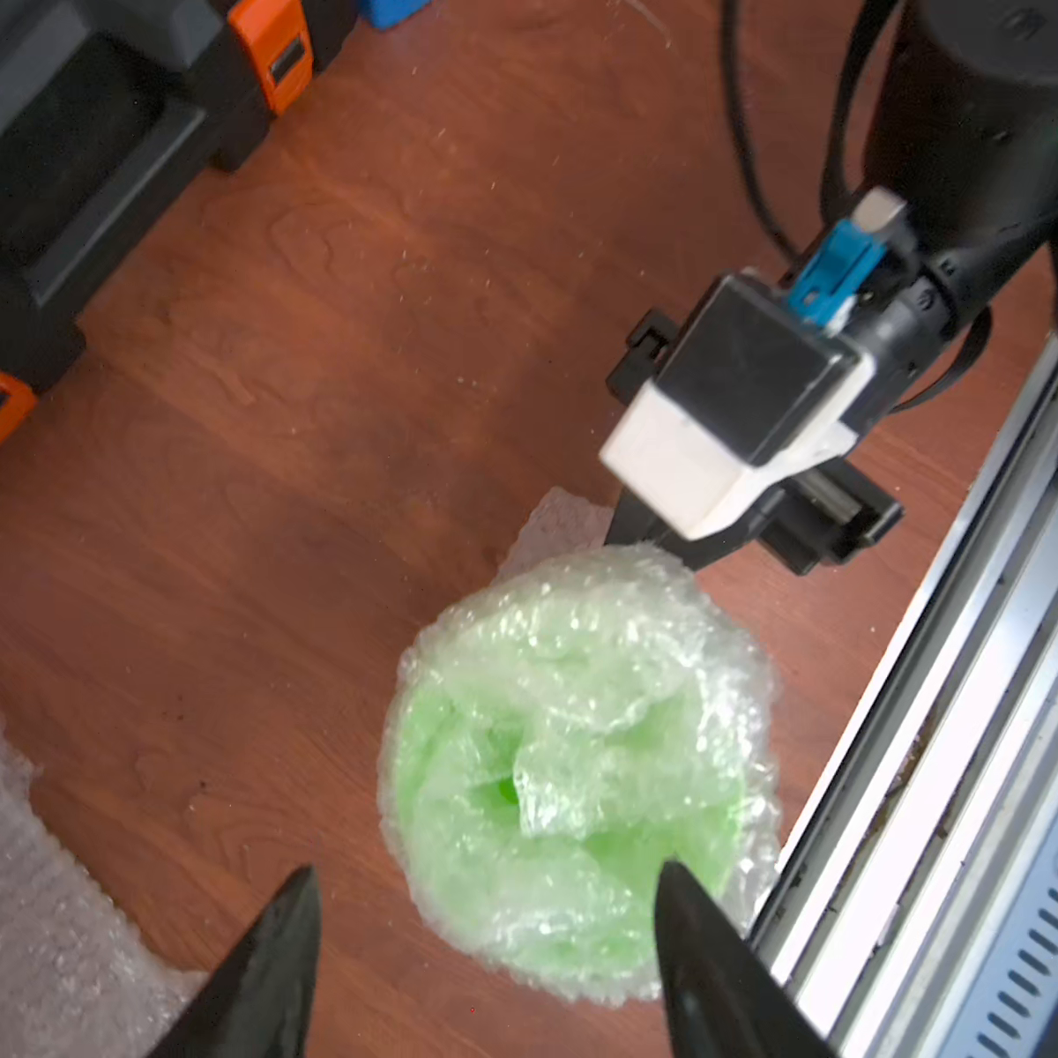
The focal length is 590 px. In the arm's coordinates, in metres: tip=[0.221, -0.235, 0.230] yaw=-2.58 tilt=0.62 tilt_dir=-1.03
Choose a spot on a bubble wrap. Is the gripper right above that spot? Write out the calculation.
Bubble wrap: at (579, 718)
Spot straight below the gripper: (492, 790)
Offset right in the image ≈ 0.020 m
Offset up in the image ≈ 0.017 m
Image right, in the arm's axes = (cos(yaw), sin(yaw)) = (cos(-2.58), sin(-2.58)) = (-0.846, -0.533)
Image up, in the arm's axes = (-sin(yaw), cos(yaw)) = (0.533, -0.846)
Move = offset right × image right + offset up × image up = 0.020 × (-0.846, -0.533) + 0.017 × (0.533, -0.846) = (-0.008, -0.025) m
Goal = tip + move = (0.221, -0.235) + (-0.008, -0.025) = (0.213, -0.260) m
Length of the move = √((-0.008)² + (-0.025)²) = 0.026 m
Lined up (within 0.02 m)? 0.026 ≥ 0.02, so no
